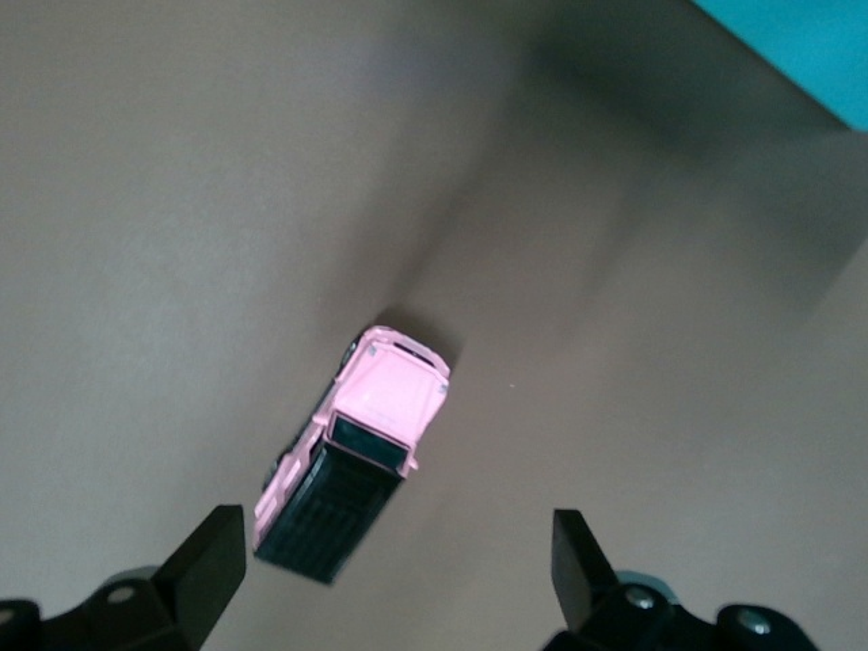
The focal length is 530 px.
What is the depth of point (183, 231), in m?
0.219
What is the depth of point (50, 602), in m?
0.256
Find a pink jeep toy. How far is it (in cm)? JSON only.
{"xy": [330, 484], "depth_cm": 19.7}
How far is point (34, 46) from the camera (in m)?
0.194
